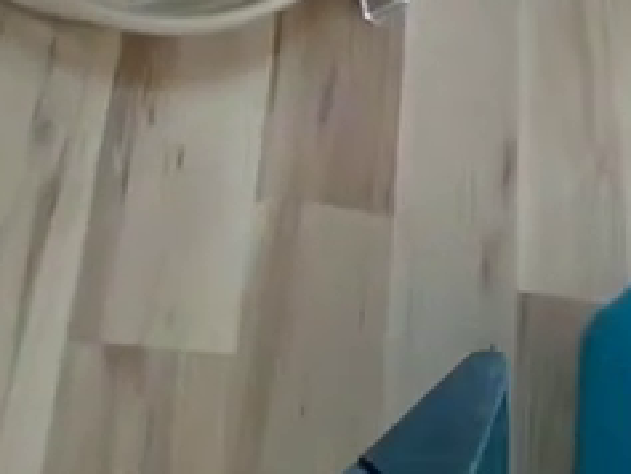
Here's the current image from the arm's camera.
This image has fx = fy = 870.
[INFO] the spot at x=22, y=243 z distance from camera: 25 centimetres
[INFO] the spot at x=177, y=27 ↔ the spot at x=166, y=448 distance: 12 centimetres
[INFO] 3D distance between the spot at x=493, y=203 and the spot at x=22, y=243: 14 centimetres
